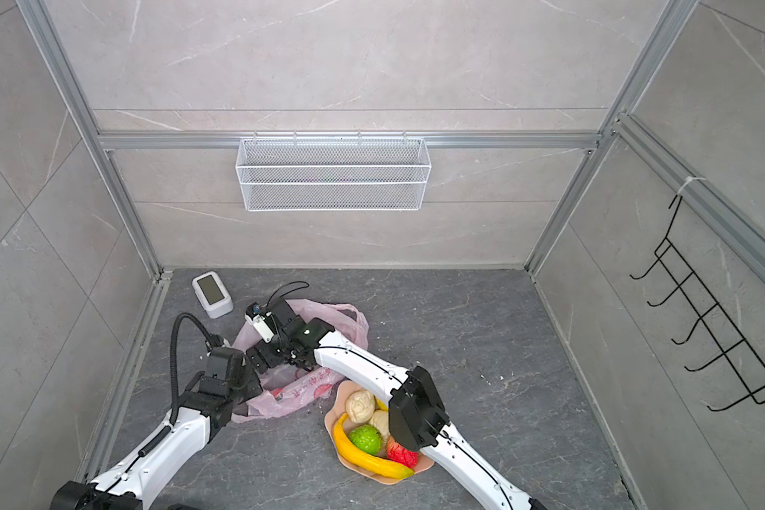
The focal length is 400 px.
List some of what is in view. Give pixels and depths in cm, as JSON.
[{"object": "white wire mesh basket", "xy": [269, 179], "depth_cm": 90.1}, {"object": "small white digital clock", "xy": [213, 295], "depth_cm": 110.4}, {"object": "black wire hook rack", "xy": [763, 387], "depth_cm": 59.2}]
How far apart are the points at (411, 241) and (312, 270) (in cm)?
31.5
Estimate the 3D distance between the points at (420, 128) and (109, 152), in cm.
74.6
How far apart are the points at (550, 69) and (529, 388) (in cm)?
71.9
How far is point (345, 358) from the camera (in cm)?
71.9
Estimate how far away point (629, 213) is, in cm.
87.7
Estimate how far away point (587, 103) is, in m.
0.896
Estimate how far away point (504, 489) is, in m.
0.668
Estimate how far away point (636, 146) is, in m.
0.828
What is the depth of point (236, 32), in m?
0.776
